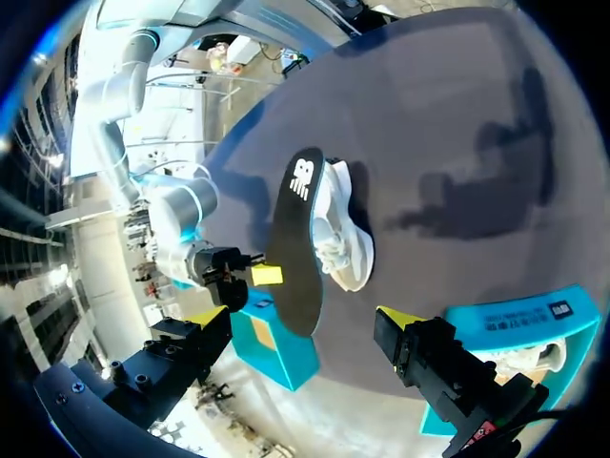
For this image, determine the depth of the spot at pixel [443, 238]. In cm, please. It's 30.7 cm away.
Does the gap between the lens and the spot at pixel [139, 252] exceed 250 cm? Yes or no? Yes
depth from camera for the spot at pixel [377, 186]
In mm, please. It's about 378 mm away.
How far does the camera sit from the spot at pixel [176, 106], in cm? Roughly 237.0 cm from the viewpoint.
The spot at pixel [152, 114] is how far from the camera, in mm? The spot at pixel [152, 114] sits about 2252 mm away.
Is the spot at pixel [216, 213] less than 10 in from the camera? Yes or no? No
